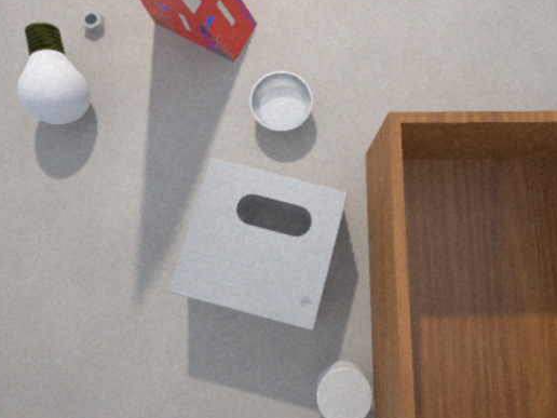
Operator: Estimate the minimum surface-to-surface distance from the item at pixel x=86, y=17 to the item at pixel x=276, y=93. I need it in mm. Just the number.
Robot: 151
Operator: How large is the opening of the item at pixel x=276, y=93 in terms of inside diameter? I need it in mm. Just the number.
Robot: 49
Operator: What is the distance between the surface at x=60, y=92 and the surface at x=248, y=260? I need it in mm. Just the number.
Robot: 195
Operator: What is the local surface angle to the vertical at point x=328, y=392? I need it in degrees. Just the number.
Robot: 90
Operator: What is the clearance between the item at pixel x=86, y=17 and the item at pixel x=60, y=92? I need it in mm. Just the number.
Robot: 20
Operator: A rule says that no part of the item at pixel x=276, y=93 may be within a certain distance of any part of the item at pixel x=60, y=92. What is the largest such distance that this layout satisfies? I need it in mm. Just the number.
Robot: 131
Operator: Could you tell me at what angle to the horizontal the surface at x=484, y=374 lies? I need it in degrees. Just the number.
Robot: 0
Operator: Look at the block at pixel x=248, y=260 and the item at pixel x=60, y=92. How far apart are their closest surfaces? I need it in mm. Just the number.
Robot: 120
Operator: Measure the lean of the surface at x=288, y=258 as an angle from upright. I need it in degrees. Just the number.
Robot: 90
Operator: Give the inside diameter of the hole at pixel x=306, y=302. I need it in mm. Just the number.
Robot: 8
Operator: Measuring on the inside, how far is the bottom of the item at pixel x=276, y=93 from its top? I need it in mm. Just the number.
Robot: 15
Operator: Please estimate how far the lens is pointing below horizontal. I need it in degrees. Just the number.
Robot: 82
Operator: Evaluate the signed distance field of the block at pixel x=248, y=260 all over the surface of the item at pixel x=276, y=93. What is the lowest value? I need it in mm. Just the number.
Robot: 40
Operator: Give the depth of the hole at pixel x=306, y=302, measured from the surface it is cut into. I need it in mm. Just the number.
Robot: 4
